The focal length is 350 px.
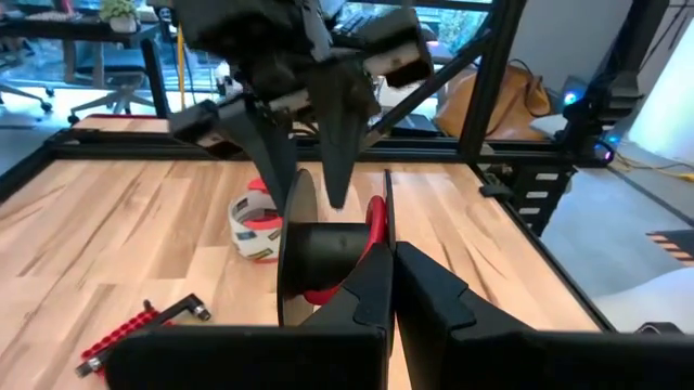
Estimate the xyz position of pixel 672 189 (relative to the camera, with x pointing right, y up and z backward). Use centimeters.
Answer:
(211.1, 6.3, -227.1)

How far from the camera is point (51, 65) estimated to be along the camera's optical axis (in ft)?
8.79

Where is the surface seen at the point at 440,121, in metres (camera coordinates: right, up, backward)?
(0.295, 0.251, -1.145)

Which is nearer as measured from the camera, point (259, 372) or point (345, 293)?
point (259, 372)

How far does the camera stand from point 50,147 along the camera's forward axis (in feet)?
1.89

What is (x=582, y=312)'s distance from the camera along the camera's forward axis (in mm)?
390

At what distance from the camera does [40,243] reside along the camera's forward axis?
418 millimetres

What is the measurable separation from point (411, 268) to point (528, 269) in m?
0.42

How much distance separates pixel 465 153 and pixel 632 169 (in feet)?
8.48

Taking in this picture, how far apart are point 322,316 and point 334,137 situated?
14.9cm

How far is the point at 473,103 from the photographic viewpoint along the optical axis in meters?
0.62

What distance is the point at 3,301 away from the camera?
0.35 meters

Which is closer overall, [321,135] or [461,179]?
[321,135]

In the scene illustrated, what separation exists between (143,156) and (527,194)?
73.1 cm

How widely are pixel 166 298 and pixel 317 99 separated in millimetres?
289

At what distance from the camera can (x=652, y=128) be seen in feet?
9.06

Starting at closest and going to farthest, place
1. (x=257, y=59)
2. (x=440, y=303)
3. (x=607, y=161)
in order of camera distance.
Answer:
(x=440, y=303) < (x=257, y=59) < (x=607, y=161)

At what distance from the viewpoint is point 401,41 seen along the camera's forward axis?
7.99 inches

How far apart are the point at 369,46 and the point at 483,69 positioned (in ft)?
1.48

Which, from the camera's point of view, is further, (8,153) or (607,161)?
(8,153)

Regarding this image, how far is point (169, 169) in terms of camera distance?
58.0 cm

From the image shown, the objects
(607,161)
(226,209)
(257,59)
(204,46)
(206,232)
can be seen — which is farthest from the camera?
(607,161)

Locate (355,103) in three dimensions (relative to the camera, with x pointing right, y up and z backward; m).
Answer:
(0.003, 0.060, -0.220)
